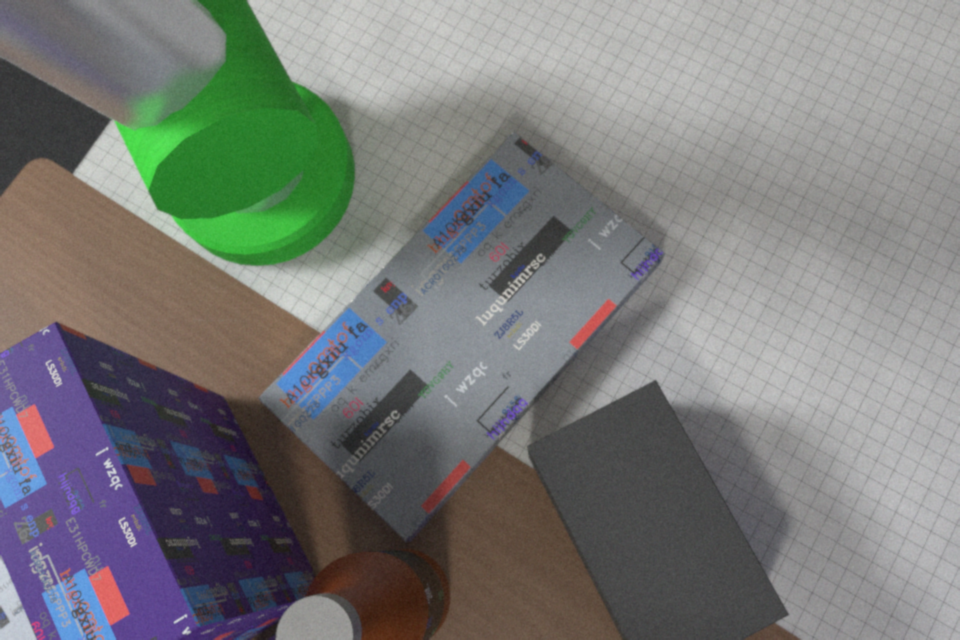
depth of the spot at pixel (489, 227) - 23.4 inches
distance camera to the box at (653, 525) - 19.3 inches
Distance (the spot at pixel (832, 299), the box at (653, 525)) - 8.5 inches
